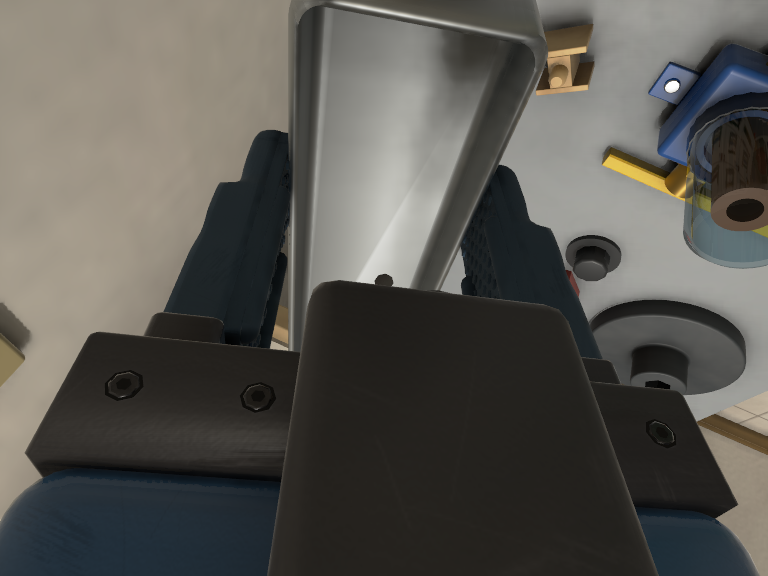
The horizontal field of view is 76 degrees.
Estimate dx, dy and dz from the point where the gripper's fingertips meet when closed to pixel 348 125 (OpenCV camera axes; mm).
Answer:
(-10, -17, -8)

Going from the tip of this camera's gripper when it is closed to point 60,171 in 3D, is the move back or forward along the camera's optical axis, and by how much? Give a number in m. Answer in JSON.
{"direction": "forward", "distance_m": 0.053}

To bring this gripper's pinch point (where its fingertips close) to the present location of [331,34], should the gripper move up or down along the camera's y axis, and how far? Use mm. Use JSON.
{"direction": "up", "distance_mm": 32}

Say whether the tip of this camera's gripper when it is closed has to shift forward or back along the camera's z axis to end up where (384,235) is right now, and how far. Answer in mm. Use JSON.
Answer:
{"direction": "forward", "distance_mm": 33}

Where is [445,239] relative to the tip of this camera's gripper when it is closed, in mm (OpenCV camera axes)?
(22, 15, 16)

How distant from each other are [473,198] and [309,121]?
53 millimetres

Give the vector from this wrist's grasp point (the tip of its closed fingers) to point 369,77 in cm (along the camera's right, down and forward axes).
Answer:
(-0.4, -2.5, -2.1)

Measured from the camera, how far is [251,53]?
0.314 m

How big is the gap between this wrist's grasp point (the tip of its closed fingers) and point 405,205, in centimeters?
2.0

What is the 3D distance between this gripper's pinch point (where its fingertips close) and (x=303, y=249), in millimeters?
52

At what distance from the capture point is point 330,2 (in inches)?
3.88

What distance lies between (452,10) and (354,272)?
12.1 cm

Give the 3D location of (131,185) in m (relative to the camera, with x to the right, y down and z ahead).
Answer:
(-0.131, -0.053, 0.256)

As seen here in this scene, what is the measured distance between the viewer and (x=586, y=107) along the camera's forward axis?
0.372 meters

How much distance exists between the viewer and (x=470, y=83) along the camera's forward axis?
0.134m

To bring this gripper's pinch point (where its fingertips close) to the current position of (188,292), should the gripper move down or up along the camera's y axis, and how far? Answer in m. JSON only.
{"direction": "down", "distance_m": 0.033}

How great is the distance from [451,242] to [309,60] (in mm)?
69

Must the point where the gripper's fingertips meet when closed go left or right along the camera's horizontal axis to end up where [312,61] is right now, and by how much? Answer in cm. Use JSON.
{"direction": "left", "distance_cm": 1.8}

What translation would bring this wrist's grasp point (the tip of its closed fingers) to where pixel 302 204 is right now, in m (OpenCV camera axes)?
(-0.027, 0.004, 0.009)

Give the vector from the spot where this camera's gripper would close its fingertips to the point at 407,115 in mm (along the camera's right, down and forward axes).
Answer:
(7, -18, -12)
